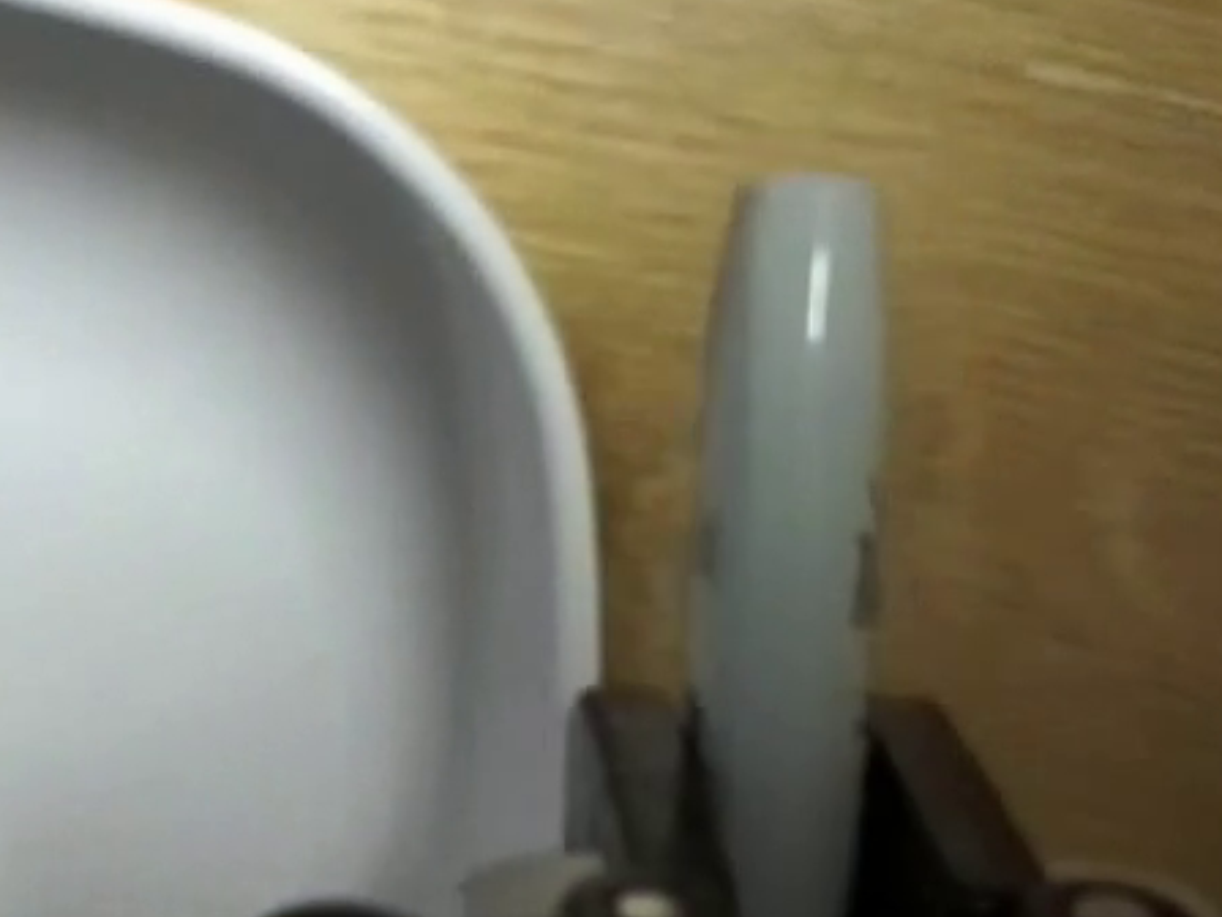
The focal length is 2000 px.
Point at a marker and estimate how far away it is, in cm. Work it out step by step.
Pixel: (792, 440)
Edge pixels: (694, 595), (865, 606)
Apparent span = sqrt((865 - 694)^2 + (606 - 595)^2) = 171 px
Physical span: about 1.3 cm
Distance from the camera = focal length * physical span / apparent span = 2000 * 1.3 / 171 = 15.2 cm
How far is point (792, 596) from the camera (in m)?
0.151
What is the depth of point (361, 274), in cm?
22.7
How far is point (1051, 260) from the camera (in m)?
0.229
